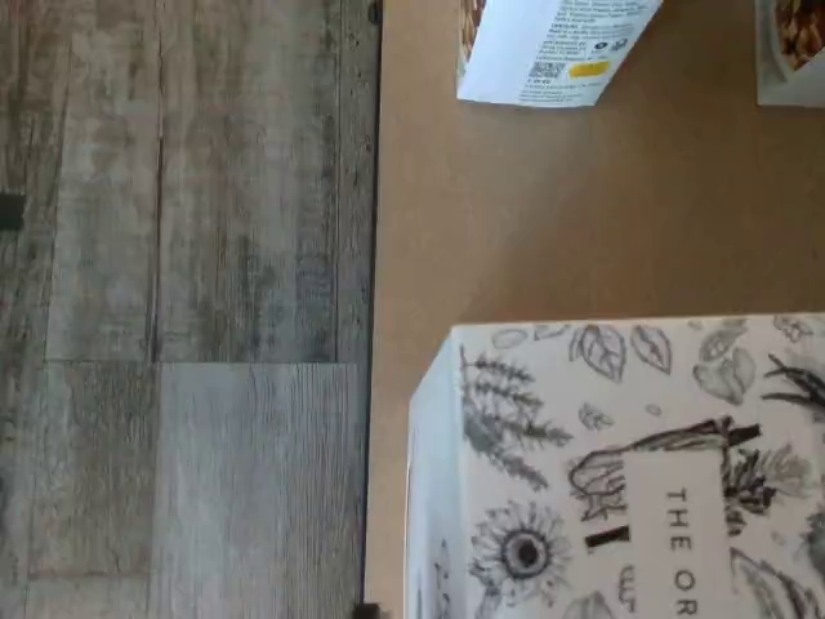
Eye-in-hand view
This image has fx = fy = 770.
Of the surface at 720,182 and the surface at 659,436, the surface at 659,436 is higher.
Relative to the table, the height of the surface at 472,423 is 18 cm.
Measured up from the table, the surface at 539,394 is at 18 cm.
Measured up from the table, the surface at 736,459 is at 19 cm.
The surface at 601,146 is 0 cm above the table.
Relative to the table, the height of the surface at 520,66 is 4 cm.
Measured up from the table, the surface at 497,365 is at 18 cm.
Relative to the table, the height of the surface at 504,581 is 18 cm.
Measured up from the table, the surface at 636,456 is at 19 cm.
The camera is 30 cm above the table.
